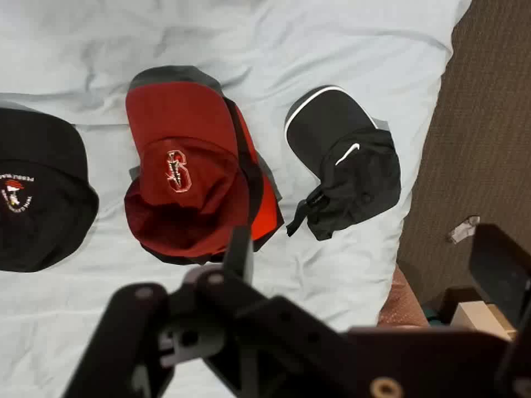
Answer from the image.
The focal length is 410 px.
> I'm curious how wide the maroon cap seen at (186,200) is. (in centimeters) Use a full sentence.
Side to side, the width of the maroon cap seen at (186,200) is about 13.6 centimeters.
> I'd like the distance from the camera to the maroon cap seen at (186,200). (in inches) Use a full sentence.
From the lens, the maroon cap seen at (186,200) is about 21.4 inches away.
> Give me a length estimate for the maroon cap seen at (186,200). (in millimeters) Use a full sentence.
The longest side of the maroon cap seen at (186,200) is approximately 229 millimeters.
